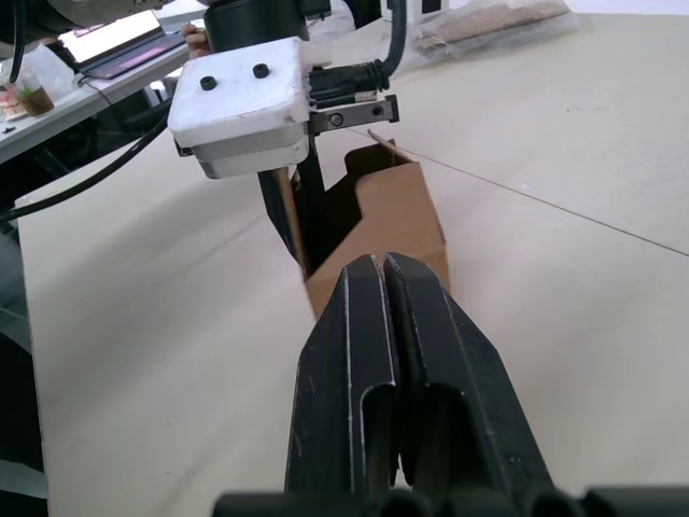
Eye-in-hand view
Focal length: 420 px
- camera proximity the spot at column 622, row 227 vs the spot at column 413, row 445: The spot at column 413, row 445.
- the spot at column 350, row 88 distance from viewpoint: 7.2 inches.
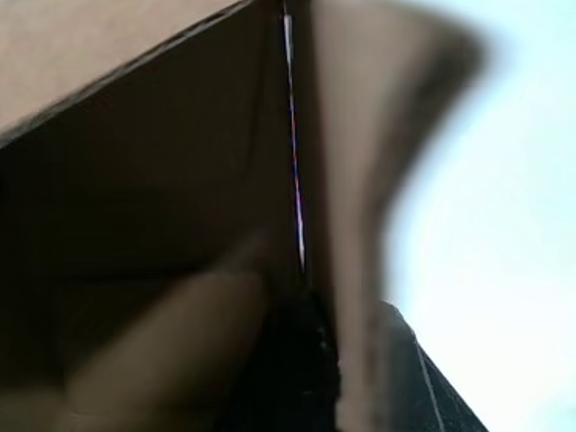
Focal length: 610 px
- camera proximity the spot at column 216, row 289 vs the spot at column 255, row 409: The spot at column 255, row 409.
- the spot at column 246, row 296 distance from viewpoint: 4.5 inches.
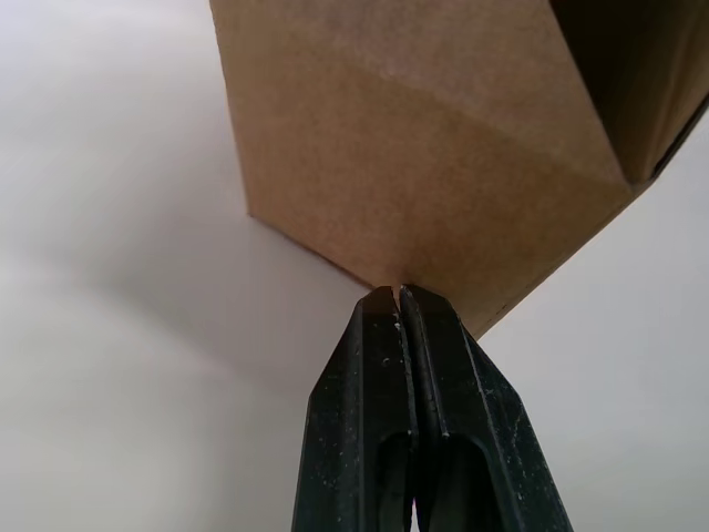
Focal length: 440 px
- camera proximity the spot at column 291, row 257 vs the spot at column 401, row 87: The spot at column 401, row 87.
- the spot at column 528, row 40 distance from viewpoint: 2.1 inches.
